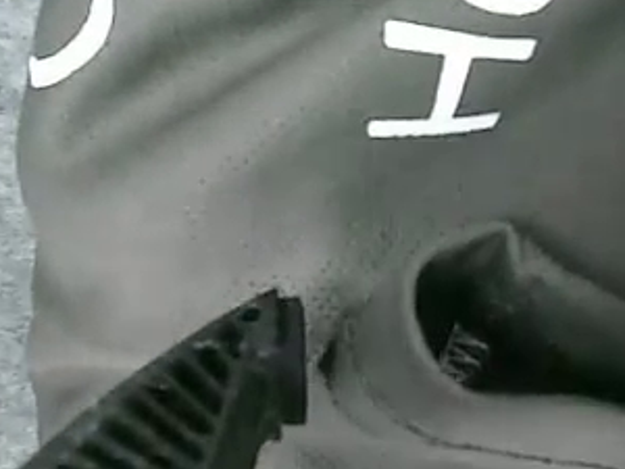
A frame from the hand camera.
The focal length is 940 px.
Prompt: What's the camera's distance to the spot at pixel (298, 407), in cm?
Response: 13.0 cm

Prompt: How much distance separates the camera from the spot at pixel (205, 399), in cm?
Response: 11.1 cm

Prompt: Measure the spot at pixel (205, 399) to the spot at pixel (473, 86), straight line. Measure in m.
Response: 0.052 m

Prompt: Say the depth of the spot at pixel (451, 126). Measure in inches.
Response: 4.9 in

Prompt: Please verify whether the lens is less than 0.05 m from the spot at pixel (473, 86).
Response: no

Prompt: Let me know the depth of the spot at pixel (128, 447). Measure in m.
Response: 0.102 m

